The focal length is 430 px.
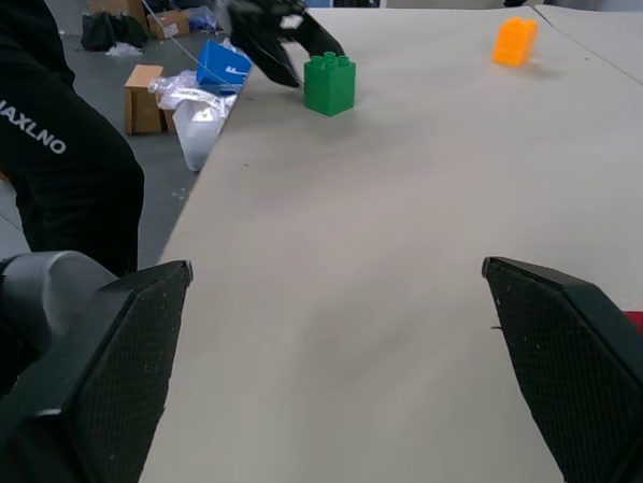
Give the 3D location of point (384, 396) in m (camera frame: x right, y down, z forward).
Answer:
(0.023, 0.057, 0.156)

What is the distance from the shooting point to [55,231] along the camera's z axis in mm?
771

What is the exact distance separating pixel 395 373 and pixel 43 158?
71.0cm

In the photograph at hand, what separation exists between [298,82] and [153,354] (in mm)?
321

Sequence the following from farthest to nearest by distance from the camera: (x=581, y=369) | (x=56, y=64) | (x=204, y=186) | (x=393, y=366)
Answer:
(x=56, y=64), (x=204, y=186), (x=393, y=366), (x=581, y=369)

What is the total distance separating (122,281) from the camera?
0.079 metres

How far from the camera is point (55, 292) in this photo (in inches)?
12.95

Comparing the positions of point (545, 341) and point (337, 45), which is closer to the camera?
point (545, 341)

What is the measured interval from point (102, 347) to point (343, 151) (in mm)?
260

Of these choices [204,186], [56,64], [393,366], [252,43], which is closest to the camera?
[393,366]

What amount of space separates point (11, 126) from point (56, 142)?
60mm

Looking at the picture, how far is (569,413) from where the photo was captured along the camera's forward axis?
0.069m

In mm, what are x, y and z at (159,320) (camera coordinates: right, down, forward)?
(-31, 15, 82)

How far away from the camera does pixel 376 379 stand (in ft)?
0.532

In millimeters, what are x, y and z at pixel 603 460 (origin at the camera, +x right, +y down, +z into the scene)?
(42, 32, 62)

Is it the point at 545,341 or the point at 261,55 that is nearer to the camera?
the point at 545,341

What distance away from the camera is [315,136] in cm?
31.9

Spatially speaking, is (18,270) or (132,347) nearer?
(132,347)

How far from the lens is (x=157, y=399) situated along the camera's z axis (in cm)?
7.9

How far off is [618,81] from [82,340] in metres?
0.515

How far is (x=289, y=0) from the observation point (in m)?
0.330

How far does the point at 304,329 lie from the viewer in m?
0.181

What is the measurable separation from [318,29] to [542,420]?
1.195ft
